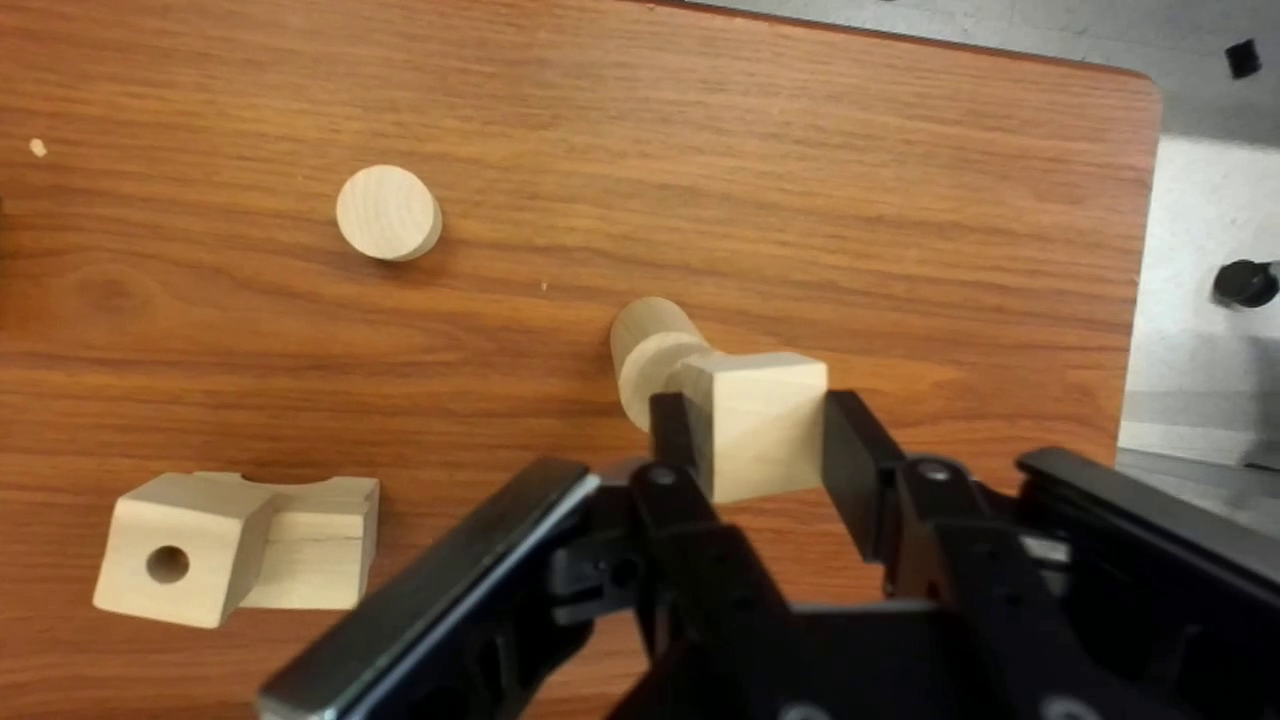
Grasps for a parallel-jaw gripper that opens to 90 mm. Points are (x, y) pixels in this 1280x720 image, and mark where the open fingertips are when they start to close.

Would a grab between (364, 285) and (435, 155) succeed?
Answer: Yes

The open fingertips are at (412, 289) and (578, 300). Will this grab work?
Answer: No

